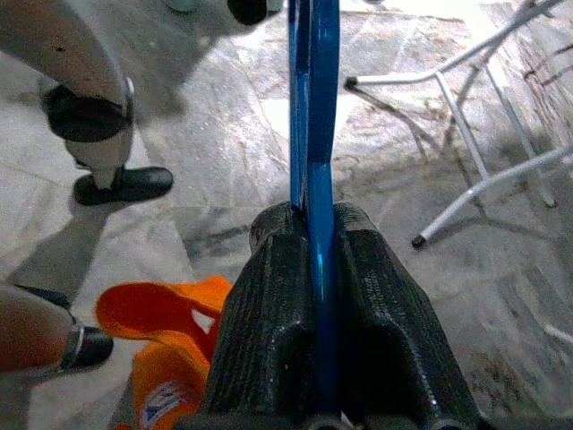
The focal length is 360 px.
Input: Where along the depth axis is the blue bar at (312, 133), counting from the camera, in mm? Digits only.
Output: 77
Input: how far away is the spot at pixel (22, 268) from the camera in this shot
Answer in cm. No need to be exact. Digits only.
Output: 66
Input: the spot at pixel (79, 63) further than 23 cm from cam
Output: yes
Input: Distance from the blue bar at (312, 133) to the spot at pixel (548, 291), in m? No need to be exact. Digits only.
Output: 1.27
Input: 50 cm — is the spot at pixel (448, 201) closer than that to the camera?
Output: no
